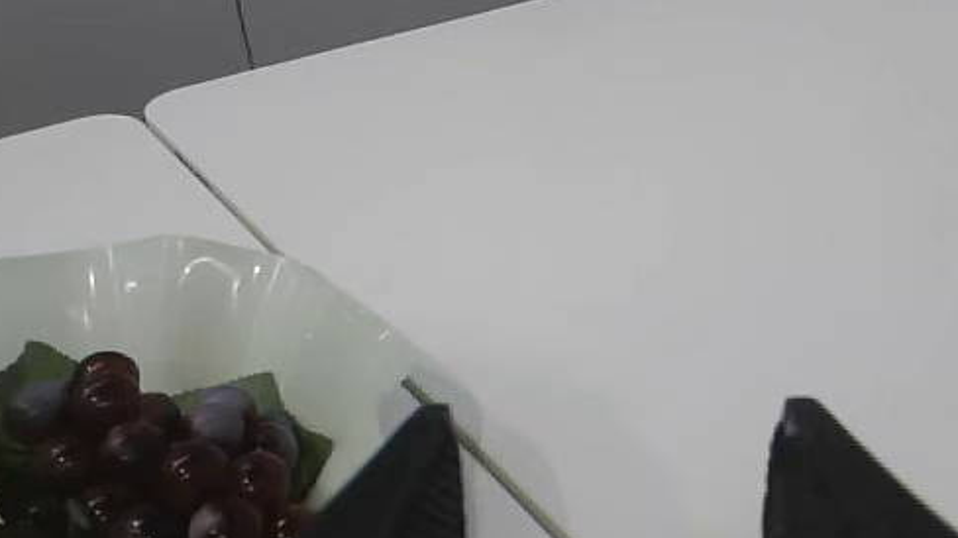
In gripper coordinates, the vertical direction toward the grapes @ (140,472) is down.
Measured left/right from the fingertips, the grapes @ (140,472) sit 13 centimetres to the left.
